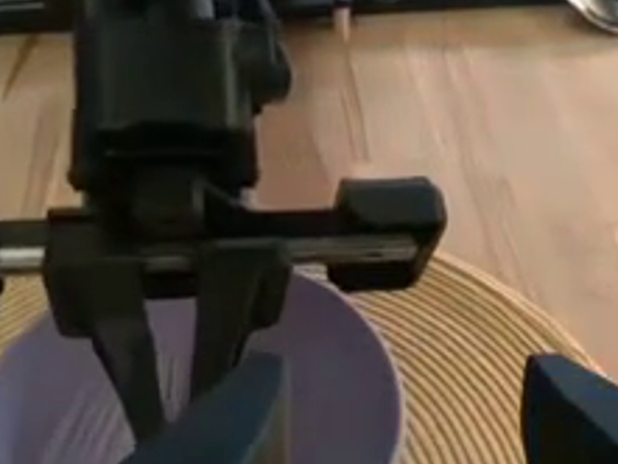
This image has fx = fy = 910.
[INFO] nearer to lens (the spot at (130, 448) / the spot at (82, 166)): The spot at (82, 166)
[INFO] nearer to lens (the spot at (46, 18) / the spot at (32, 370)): The spot at (32, 370)
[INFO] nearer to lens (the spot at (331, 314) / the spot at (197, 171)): The spot at (197, 171)
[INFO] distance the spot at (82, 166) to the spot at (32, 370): 4 inches
